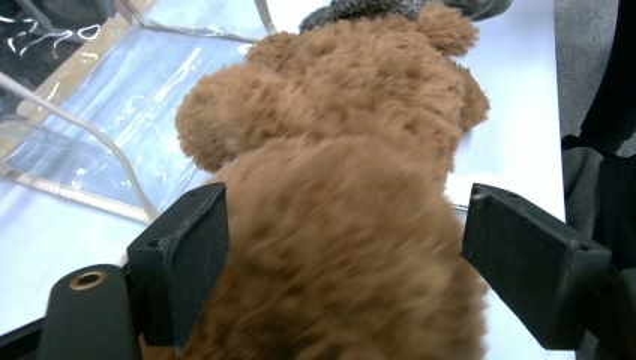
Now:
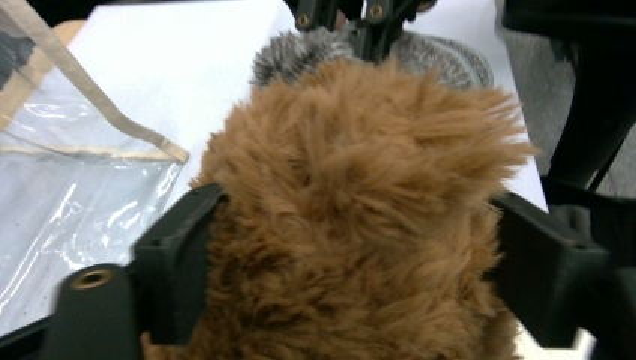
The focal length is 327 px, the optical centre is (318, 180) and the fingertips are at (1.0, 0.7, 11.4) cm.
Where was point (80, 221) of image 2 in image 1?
[200, 73]
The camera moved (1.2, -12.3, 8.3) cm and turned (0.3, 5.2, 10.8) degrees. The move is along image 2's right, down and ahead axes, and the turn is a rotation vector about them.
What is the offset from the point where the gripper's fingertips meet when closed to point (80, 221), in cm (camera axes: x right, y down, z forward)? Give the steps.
Same point in image 1: (200, 73)
Lens distortion: small
Without the rotation = (200, 73) rotated by (-0.3, -5.2, -10.8) degrees = (147, 98)
Disparity in y = 98 − 221 = -123 px
Pixels from centre = 98 − 180 = -82 px
Depth = (focal length × move down − pixels from centre × move ahead) / disparity = (327 × (-12.3) − (-82) × 8.3) / (-123) = (-4022.1 − (-680.6)) / (-123) = -3341.5 / (-123) = 27.2 cm
Right of the camera ≈ -20.0 cm
Down from the camera ≈ 3.5 cm
Offset = (right, down, depth) − fingertips = (-20.0, 3.5, 27.2) − (1.0, 0.7, 11.4) = (-21.0, 2.8, 15.8) cm
Between the fingers? no
